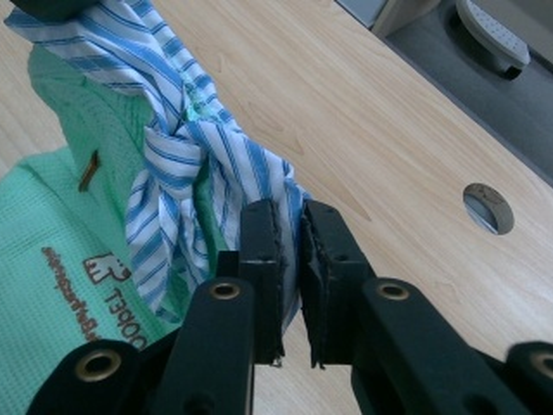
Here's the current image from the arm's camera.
<question>I need to know if the surface at x=133, y=298 is closer than 50 centimeters to the camera.</question>
<answer>yes</answer>
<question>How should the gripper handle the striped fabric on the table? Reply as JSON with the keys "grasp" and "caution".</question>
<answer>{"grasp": "Pinch a loose part of the cloth between the two jaws and pull gently", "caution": "Avoid tugging hard, as that could tighten the fabric or drag the things around it"}</answer>
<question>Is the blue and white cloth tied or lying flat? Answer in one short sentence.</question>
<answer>The blue and white cloth is tied in a knot.</answer>
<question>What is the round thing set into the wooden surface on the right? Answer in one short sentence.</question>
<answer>It is a round hole in the tabletop, like those used for passing cables through.</answer>
